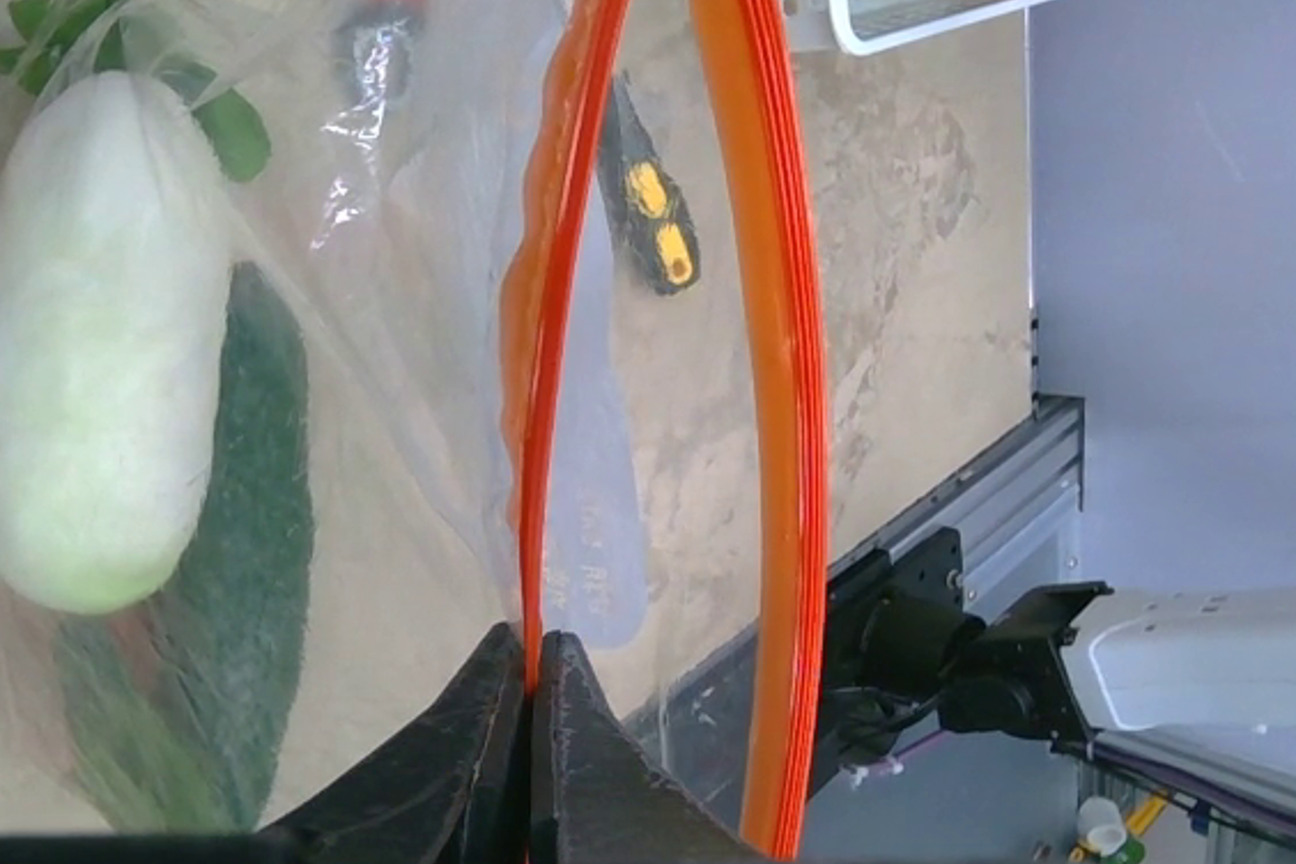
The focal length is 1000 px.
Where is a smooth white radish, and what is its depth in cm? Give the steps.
Position in the image: (90, 355)
Edge pixels: (65, 609), (121, 72)
Apparent span = √((121 - 65)² + (609 - 72)²) = 540 px
Actual span ≈ 13.3 cm
Depth = focal length · actual span / apparent span = 1000 · 13.3 / 540 = 24.6 cm
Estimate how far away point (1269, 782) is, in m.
0.76
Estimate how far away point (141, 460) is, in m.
0.24
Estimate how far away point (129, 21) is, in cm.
28.6
